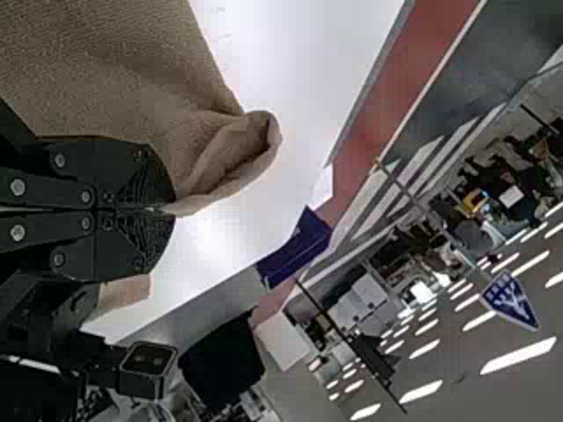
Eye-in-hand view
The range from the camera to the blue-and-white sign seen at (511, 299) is 3.03m.
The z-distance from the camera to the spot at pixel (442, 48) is 2.81m.
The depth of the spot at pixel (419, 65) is 2.90m.
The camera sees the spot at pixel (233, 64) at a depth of 0.39m.
